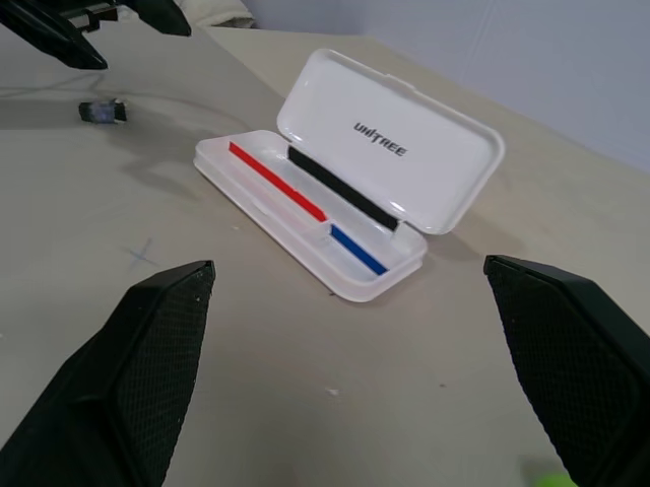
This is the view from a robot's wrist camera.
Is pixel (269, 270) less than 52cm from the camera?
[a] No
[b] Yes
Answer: b
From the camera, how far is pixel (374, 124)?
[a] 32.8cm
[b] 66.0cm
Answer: a
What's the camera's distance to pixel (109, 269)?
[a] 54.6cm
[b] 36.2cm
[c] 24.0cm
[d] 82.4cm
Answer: c
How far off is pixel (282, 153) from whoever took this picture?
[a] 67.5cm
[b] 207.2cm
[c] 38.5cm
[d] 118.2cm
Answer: c
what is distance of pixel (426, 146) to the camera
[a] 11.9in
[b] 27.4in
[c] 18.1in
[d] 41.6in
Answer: a
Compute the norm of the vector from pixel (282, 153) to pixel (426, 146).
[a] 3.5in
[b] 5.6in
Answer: b
